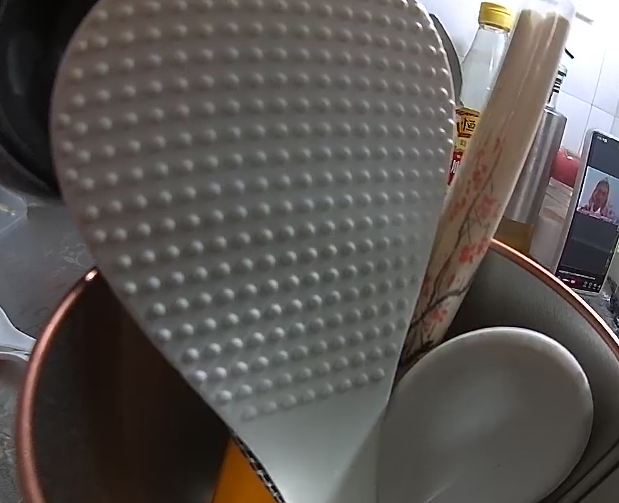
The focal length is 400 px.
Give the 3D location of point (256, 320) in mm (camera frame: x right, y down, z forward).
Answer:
(-9, 11, 63)

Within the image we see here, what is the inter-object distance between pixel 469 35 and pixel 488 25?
5.4 centimetres

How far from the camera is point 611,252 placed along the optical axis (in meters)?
0.350

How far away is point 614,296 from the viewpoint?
36.0 centimetres

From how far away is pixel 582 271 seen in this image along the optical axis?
0.357m

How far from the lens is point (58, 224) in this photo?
38.9 centimetres

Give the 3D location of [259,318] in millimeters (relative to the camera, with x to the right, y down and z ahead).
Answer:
(-8, 11, 64)

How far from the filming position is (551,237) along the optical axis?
1.243ft

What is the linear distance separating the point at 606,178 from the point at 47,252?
55.0 centimetres

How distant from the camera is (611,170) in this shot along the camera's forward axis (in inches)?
12.49

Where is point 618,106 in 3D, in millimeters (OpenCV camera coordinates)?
(379, -210, 378)

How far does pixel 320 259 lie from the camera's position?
0.066 metres

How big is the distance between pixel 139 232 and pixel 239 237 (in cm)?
1.5

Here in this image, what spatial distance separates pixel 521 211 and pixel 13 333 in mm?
459

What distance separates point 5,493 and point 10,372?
9.4cm

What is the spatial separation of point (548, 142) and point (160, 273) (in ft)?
1.315

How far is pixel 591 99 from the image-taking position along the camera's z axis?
1.262 ft

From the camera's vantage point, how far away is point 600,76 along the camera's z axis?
0.366 meters
